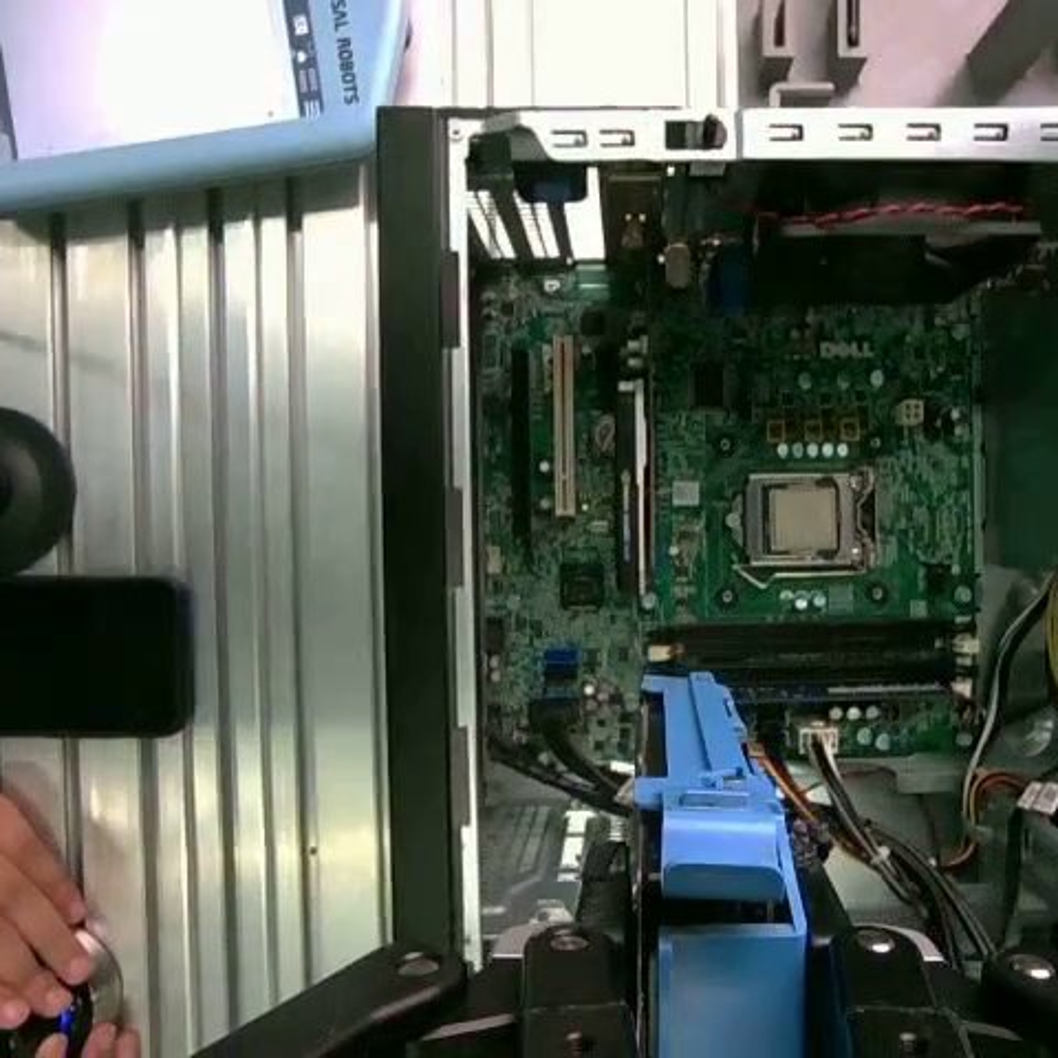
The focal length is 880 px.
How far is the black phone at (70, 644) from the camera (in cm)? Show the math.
Physical size ≈ 7.8 cm
Endpoints: (70, 576), (70, 735)
Size in pixels = 735 - 576 = 159 px
Distance from the camera = focal length * physical size / size in pixels = 880 * 7.8 / 159 = 43.2 cm
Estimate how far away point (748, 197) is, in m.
0.304
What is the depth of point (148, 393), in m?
0.439
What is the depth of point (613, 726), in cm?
42.7
